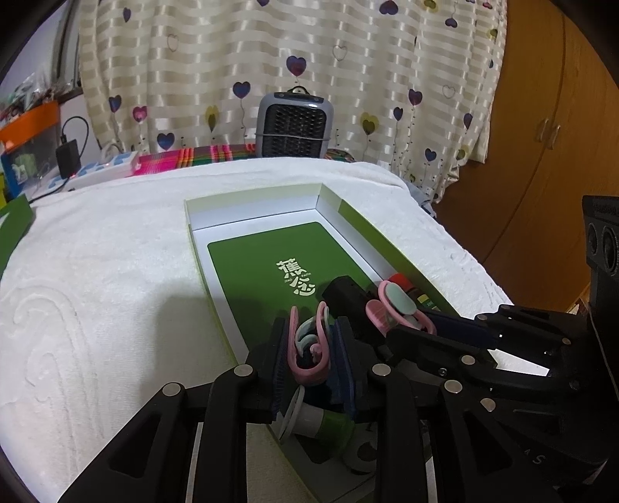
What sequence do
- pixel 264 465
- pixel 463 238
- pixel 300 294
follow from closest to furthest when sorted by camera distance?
pixel 264 465, pixel 300 294, pixel 463 238

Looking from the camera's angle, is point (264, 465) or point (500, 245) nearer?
point (264, 465)

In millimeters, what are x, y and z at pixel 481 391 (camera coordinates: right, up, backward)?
(68, -51, -65)

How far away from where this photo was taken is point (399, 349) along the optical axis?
110 mm

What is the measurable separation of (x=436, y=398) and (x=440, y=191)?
983mm

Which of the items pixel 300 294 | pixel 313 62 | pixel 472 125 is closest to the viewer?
pixel 300 294

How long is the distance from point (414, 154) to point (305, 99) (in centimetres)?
66.2

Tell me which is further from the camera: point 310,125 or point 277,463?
point 310,125

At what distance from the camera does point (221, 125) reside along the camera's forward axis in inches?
19.86

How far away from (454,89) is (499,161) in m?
0.313

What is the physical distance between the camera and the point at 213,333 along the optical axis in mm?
145

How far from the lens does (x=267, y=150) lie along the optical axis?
13.38 inches

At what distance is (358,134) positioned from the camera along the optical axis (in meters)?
0.678

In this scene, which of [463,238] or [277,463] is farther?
[463,238]

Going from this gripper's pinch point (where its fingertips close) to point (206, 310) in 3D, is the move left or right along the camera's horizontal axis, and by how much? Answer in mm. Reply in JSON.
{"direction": "left", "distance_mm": 73}

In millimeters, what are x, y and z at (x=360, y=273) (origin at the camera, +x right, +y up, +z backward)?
(45, -10, -205)

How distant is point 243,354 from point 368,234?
145 mm

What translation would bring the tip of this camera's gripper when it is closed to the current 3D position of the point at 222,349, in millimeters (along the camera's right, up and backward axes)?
(-55, -21, -7)

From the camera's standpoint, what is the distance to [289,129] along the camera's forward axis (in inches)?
12.67

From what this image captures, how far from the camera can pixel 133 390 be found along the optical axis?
0.101 m

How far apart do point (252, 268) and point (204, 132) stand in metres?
0.523

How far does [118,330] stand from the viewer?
126 millimetres

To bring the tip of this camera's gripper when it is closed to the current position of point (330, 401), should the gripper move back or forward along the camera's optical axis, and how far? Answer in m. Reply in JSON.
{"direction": "back", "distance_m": 0.028}

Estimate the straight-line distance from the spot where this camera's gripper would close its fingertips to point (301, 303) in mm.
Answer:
42

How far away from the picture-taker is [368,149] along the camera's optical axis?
0.706 meters

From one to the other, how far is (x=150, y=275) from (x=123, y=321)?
0.047 meters

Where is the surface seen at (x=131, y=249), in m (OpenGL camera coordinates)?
(-0.167, 0.013, -0.180)
